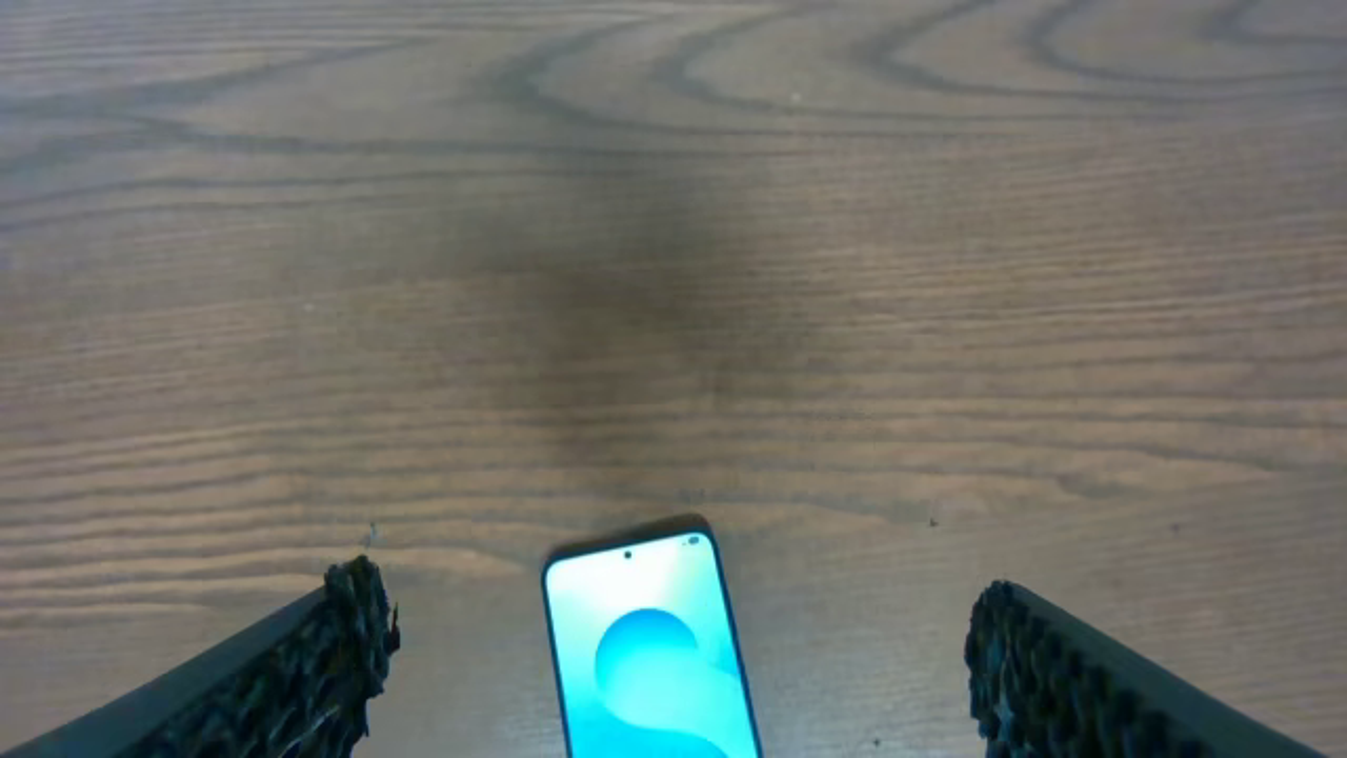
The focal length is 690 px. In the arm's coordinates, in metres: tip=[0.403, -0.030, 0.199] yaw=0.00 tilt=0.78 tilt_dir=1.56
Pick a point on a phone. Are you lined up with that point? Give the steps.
Phone: pixel (653, 681)
Going straight down, the gripper lands at: (667, 610)
Error right in the picture ≈ -0.006 m
Error up in the picture ≈ -0.026 m
Picture right, in the arm's axes = (cos(yaw), sin(yaw)) = (cos(0.00), sin(0.00)) = (1.000, 0.000)
Picture up, in the arm's axes = (-sin(yaw), cos(yaw)) = (0.000, 1.000)
Move = error right · picture right + error up · picture up = -0.006 · (1.000, 0.000) + (-0.026) · (0.000, 1.000) = (-0.006, -0.026) m
Target = tip + move = (0.403, -0.030) + (-0.006, -0.026) = (0.397, -0.056) m
Distance to move = √((-0.006)² + (-0.026)²) = 0.027 m
Lined up (within 0.02 m)? 0.027 ≥ 0.02, so no
